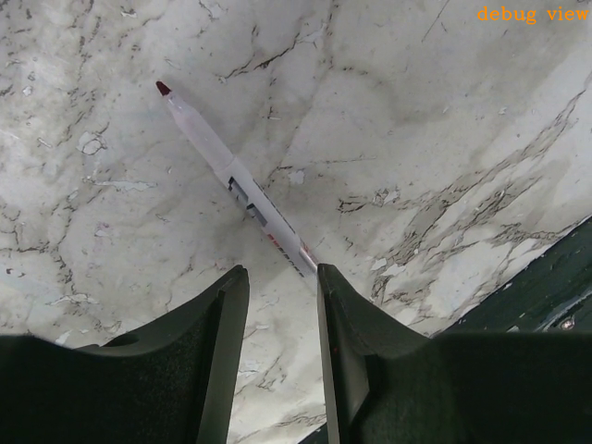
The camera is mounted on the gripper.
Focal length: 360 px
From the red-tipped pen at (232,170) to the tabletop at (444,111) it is 8.8 cm.
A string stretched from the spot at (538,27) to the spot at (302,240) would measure 12.4 cm.
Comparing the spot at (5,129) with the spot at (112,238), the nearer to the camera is the spot at (5,129).
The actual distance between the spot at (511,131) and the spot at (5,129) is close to 19.1 cm.
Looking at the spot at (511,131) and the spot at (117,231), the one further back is the spot at (511,131).
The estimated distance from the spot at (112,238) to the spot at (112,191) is 2.0 cm.
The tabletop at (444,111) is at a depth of 14.6 cm.
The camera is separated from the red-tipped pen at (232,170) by 13.5 cm.
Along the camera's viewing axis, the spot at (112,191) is 12.8 cm out.
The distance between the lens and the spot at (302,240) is 15.8 cm.
